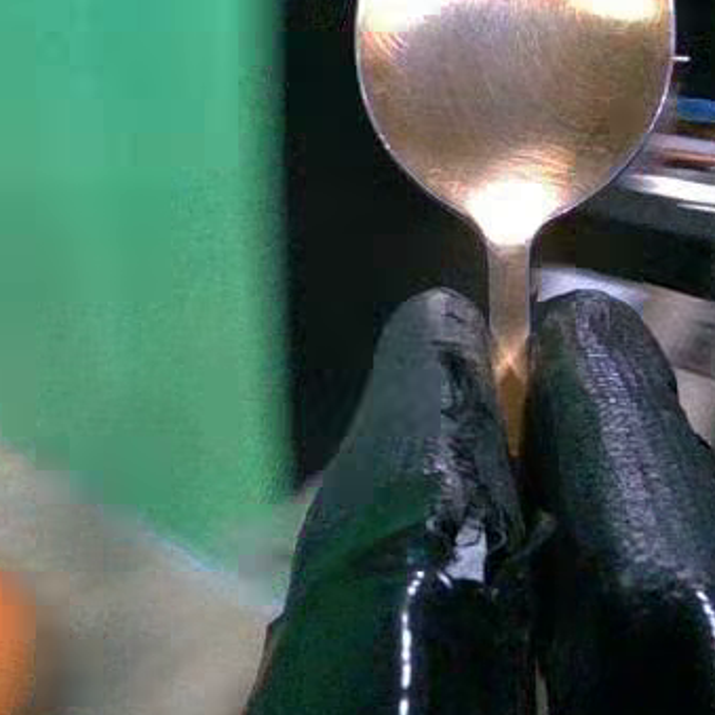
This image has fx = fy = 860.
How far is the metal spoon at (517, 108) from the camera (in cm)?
12.0
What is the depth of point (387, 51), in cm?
11.8
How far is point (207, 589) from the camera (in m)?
0.29
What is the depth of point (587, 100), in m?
0.12
